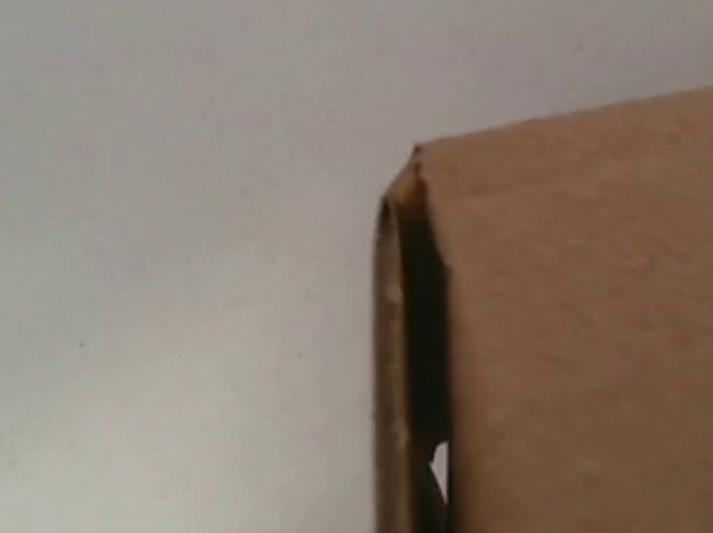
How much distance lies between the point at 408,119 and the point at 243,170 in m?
0.028

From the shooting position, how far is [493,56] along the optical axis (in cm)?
14.4

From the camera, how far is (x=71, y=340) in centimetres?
16.8

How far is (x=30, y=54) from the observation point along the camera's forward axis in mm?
158

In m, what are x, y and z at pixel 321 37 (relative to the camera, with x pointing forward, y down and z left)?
(0.149, -0.036, 0.005)

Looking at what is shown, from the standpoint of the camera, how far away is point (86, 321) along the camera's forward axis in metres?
0.167

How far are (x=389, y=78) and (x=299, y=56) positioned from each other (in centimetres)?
1.5

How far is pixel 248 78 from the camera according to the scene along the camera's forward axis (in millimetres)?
152

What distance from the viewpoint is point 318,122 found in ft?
0.497

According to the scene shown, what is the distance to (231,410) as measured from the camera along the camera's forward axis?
0.165 metres

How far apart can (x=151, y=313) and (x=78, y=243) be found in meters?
0.017

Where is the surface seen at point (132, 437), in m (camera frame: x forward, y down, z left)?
(0.170, 0.029, 0.038)

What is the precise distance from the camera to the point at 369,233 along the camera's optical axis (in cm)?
15.4

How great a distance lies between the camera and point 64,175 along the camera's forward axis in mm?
162

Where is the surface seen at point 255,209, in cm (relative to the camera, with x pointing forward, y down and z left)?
(15.7, -0.9, 1.6)
